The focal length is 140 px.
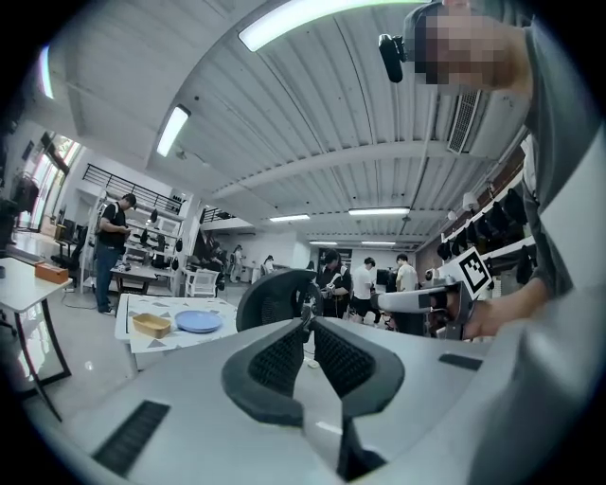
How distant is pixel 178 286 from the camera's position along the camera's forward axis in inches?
104.68

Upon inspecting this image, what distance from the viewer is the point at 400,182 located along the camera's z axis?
2.20 m

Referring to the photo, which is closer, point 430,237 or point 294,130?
point 294,130

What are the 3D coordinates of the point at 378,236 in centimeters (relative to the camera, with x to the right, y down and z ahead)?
(242.8, -23.9, 440.5)

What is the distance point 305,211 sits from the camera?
4.10 m

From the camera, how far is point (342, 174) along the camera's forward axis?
2.39m

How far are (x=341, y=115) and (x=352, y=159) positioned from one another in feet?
2.02

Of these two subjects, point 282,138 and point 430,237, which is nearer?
point 282,138

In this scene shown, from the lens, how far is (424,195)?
92.45 inches

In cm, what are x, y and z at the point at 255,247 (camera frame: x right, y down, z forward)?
(-184.2, 15.5, 512.5)

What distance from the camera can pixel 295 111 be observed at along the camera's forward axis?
1.34 metres

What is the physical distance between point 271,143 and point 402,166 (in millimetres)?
2087

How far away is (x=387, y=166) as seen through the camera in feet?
6.37

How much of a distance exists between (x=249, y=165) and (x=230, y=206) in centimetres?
221.9

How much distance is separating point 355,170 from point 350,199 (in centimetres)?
94.5

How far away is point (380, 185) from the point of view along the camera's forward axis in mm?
2419

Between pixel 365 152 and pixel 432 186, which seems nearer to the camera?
pixel 365 152
